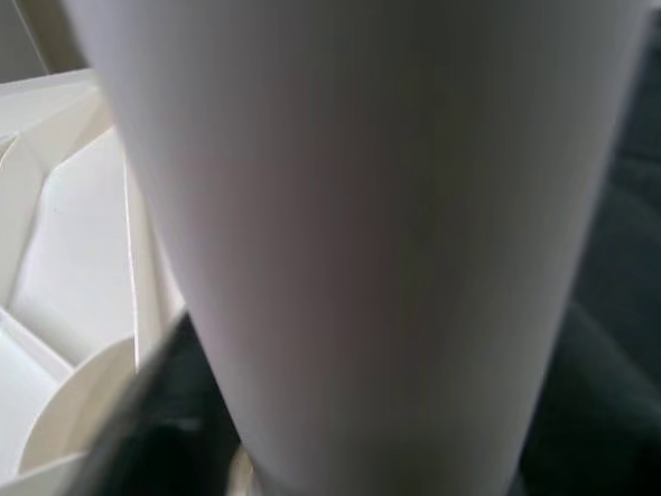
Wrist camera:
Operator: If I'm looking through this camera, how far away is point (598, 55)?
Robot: 0.053 m
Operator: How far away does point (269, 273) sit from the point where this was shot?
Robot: 0.057 m
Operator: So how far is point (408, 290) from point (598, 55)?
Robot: 0.035 m
